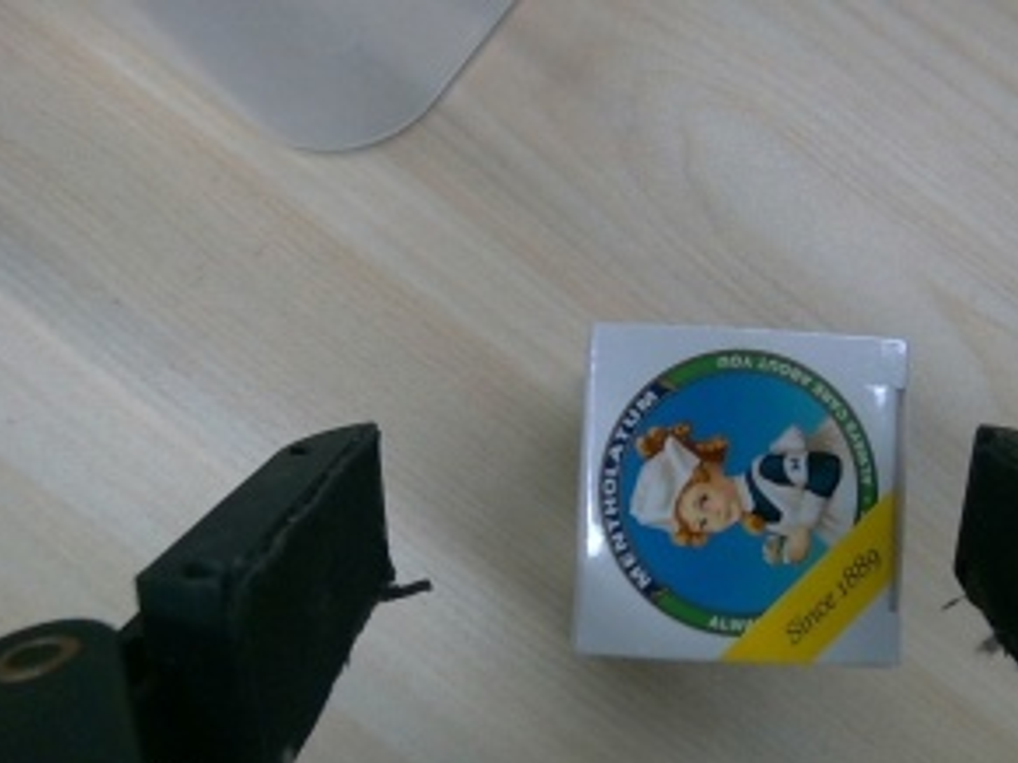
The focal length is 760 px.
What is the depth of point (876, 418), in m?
0.10
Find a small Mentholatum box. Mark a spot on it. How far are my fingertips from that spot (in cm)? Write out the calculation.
Where the fingertips would meet: at (667, 463), depth: about 11.2 cm
Small Mentholatum box: at (739, 509), depth: about 10.0 cm
Ahead = object depth - fingertip depth = 10.0 - 11.2 = -1.2 cm
Right of the fingertips: about 0.9 cm
Down from the fingertips: about 0.5 cm
Distance = sqrt(ahead^2 + right^2 + down^2) = sqrt((-1.2)^2 + 0.9^2 + 0.5^2) = 1.6 cm
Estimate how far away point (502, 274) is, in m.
0.17
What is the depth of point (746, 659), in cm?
9.9
